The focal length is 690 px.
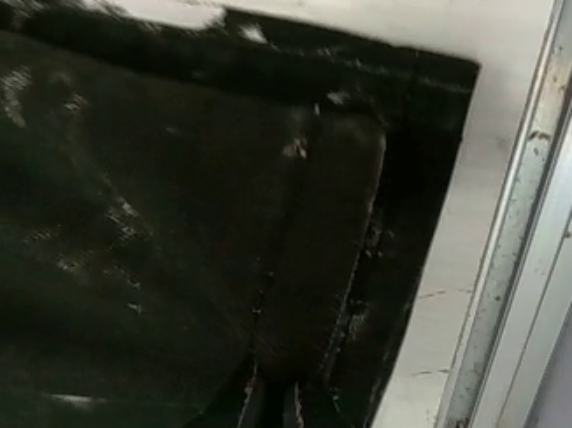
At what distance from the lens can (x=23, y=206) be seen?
0.186 m

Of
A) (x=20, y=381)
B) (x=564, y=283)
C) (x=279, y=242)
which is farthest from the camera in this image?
(x=564, y=283)

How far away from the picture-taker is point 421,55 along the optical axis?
171 mm

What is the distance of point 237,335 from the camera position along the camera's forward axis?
0.591 ft

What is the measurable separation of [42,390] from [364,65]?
4.91 inches

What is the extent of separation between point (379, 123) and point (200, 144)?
0.045 metres

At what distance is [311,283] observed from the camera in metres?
0.160

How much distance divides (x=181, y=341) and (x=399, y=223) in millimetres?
67

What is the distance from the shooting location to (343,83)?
0.562ft

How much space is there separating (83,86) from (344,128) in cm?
6.7

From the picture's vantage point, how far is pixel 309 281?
16.0 cm

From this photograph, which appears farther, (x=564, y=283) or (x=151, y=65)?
(x=564, y=283)

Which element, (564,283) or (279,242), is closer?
(279,242)

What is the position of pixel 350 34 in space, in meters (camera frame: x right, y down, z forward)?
(0.016, -0.043, 0.173)

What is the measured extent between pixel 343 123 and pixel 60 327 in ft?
0.312

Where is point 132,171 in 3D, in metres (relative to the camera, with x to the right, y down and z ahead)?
(-0.039, -0.011, 0.180)

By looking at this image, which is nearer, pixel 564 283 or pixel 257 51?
pixel 257 51

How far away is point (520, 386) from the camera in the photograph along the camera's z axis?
0.260 m

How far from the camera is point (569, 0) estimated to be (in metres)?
0.184

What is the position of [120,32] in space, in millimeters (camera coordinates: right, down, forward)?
(-41, -44, 177)

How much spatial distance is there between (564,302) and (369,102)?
0.126 metres

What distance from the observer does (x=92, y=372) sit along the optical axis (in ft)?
0.622

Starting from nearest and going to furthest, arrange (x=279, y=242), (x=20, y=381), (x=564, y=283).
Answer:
1. (x=279, y=242)
2. (x=20, y=381)
3. (x=564, y=283)
